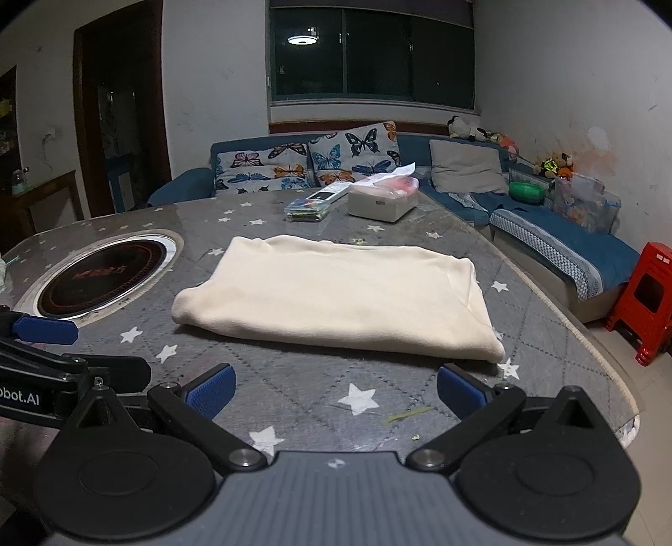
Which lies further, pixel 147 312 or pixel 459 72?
pixel 459 72

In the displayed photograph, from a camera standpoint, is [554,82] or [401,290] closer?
[401,290]

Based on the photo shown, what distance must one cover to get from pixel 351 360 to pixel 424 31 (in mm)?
3398

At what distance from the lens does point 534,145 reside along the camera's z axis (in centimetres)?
195.1

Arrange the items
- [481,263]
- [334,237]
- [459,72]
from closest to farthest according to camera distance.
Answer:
1. [481,263]
2. [334,237]
3. [459,72]

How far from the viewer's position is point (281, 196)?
2.122 feet

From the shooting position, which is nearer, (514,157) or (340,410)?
(340,410)

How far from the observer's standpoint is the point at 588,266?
1055 millimetres

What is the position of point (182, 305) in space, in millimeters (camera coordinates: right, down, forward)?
(-138, 14, 259)

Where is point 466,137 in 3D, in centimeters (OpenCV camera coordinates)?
(104.0, -122.1, 211.6)

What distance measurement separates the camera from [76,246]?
486 millimetres

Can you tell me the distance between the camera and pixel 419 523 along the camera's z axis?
3.8cm

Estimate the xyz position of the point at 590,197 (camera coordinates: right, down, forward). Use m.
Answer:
(1.497, -0.546, 1.316)

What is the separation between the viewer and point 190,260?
1.290ft

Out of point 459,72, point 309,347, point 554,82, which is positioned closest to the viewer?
point 309,347

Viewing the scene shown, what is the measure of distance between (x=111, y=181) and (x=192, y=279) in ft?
10.938

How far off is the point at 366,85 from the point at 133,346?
306.4cm

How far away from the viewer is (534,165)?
1.891 m

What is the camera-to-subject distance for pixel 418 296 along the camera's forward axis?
10.58 inches

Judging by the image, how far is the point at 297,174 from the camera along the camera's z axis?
1933mm

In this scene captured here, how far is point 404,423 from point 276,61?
3.080 meters

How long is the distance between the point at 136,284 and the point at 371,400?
32.8 centimetres

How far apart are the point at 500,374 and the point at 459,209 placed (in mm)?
1663
